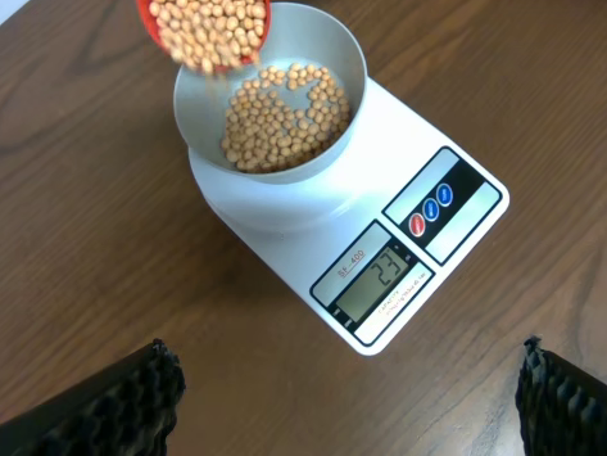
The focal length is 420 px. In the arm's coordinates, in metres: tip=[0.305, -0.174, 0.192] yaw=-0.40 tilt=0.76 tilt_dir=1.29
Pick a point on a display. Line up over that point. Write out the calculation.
Display: pixel (376, 280)
Going straight down, the gripper lands at: (380, 359)
Error right in the image ≈ -0.002 m
Error up in the image ≈ 0.050 m
Image right, in the arm's axes = (cos(yaw), sin(yaw)) = (cos(-0.40), sin(-0.40)) = (0.921, -0.389)
Image up, in the arm's axes = (-sin(yaw), cos(yaw)) = (0.389, 0.921)
Move = error right × image right + error up × image up = -0.002 × (0.921, -0.389) + 0.050 × (0.389, 0.921) = (0.018, 0.047) m
Target = tip + move = (0.305, -0.174) + (0.018, 0.047) = (0.323, -0.127) m
Distance to move = √(0.018² + 0.047²) = 0.050 m
Already lined up (within 0.02 m)? 0.050 ≥ 0.02, so no
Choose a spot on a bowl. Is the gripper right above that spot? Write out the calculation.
Bowl: pixel (311, 39)
Going straight down, the gripper lands at: (380, 359)
Error right in the image ≈ -0.043 m
Error up in the image ≈ 0.204 m
Image right, in the arm's axes = (cos(yaw), sin(yaw)) = (cos(-0.40), sin(-0.40)) = (0.921, -0.389)
Image up, in the arm's axes = (-sin(yaw), cos(yaw)) = (0.389, 0.921)
Move = error right × image right + error up × image up = -0.043 × (0.921, -0.389) + 0.204 × (0.389, 0.921) = (0.040, 0.205) m
Target = tip + move = (0.305, -0.174) + (0.040, 0.205) = (0.345, 0.031) m
Distance to move = √(0.040² + 0.205²) = 0.209 m
Lined up (within 0.02 m)? 0.209 ≥ 0.02, so no
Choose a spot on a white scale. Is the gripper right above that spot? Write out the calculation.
White scale: pixel (365, 231)
Going straight down, the gripper lands at: (380, 359)
Error right in the image ≈ -0.009 m
Error up in the image ≈ 0.083 m
Image right, in the arm's axes = (cos(yaw), sin(yaw)) = (cos(-0.40), sin(-0.40)) = (0.921, -0.389)
Image up, in the arm's axes = (-sin(yaw), cos(yaw)) = (0.389, 0.921)
Move = error right × image right + error up × image up = -0.009 × (0.921, -0.389) + 0.083 × (0.389, 0.921) = (0.024, 0.080) m
Target = tip + move = (0.305, -0.174) + (0.024, 0.080) = (0.329, -0.094) m
Distance to move = √(0.024² + 0.080²) = 0.084 m
Lined up (within 0.02 m)? 0.084 ≥ 0.02, so no
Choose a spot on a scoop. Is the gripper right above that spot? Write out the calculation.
Scoop: pixel (145, 18)
Going straight down, the gripper lands at: (380, 359)
Error right in the image ≈ -0.112 m
Error up in the image ≈ 0.162 m
Image right, in the arm's axes = (cos(yaw), sin(yaw)) = (cos(-0.40), sin(-0.40)) = (0.921, -0.389)
Image up, in the arm's axes = (-sin(yaw), cos(yaw)) = (0.389, 0.921)
Move = error right × image right + error up × image up = -0.112 × (0.921, -0.389) + 0.162 × (0.389, 0.921) = (-0.040, 0.193) m
Target = tip + move = (0.305, -0.174) + (-0.040, 0.193) = (0.265, 0.019) m
Distance to move = √((-0.040)² + 0.193²) = 0.197 m
Lined up (within 0.02 m)? 0.197 ≥ 0.02, so no
